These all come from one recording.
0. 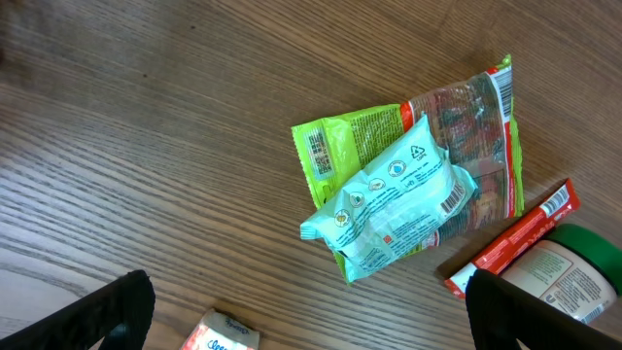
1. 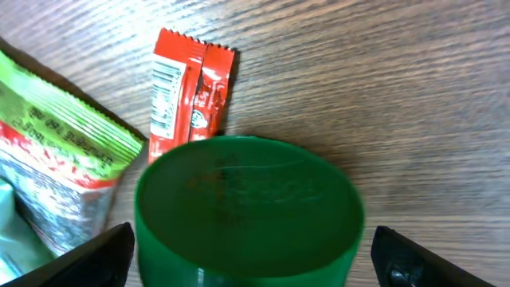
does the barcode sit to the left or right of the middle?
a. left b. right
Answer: a. left
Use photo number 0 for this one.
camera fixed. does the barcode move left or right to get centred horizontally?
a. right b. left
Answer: b. left
